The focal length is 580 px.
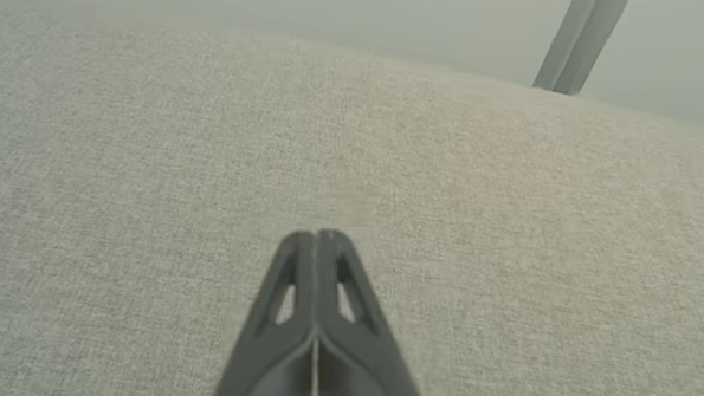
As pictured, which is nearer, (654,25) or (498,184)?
(498,184)

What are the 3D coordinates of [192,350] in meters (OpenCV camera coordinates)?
(-0.057, 0.055, 0.204)

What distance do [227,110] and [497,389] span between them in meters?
0.208

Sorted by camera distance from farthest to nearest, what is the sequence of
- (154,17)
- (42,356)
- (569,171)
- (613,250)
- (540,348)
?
(154,17) > (569,171) > (613,250) > (540,348) > (42,356)

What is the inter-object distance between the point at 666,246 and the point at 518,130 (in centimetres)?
11.7

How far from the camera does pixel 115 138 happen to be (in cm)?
28.9

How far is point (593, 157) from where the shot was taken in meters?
0.382

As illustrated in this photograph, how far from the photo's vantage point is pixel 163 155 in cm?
28.5

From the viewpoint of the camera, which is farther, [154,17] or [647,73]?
[647,73]

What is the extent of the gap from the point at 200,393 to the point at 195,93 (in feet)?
0.660

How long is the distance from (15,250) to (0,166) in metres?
0.059

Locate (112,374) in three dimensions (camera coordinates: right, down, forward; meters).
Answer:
(-0.082, 0.061, 0.190)

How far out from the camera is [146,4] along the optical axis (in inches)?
29.28

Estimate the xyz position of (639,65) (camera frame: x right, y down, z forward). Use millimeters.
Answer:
(387, -179, 811)

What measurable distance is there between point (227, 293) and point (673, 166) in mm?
323

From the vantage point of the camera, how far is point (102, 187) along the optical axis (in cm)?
25.8

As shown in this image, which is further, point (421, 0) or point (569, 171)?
point (421, 0)

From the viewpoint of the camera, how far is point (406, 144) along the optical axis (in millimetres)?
341

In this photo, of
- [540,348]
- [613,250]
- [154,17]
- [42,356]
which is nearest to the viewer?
[42,356]

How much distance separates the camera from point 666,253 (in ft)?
1.021

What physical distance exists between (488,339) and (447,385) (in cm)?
3.1

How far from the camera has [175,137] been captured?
0.299m

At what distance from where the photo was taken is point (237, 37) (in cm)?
43.4
